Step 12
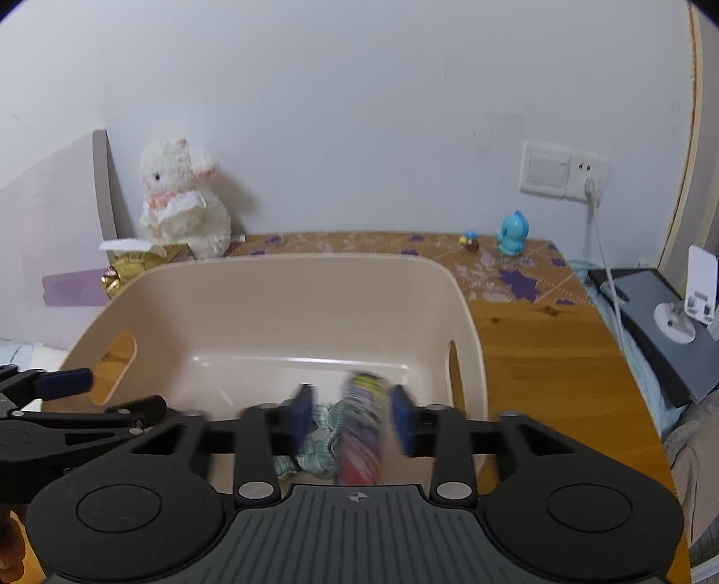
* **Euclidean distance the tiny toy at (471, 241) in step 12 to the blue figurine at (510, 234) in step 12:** 7 cm
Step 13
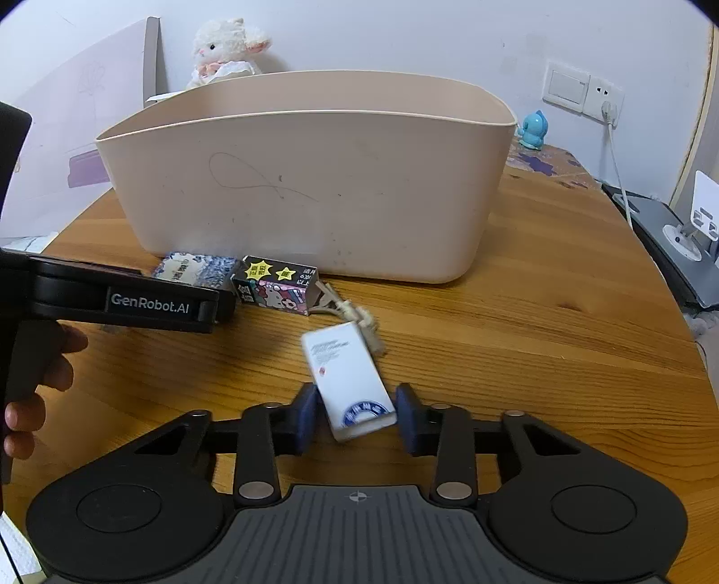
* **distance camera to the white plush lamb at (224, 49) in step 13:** 40 cm
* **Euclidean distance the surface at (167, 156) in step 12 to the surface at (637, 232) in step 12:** 88 cm
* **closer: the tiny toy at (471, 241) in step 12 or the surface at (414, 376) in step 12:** The surface at (414, 376) in step 12
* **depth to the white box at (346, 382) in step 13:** 14 cm
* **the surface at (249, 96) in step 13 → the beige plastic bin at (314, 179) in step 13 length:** 24 cm
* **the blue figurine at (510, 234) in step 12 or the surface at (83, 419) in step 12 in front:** The surface at (83, 419) in step 12
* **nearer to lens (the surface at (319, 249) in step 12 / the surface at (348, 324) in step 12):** The surface at (348, 324) in step 12
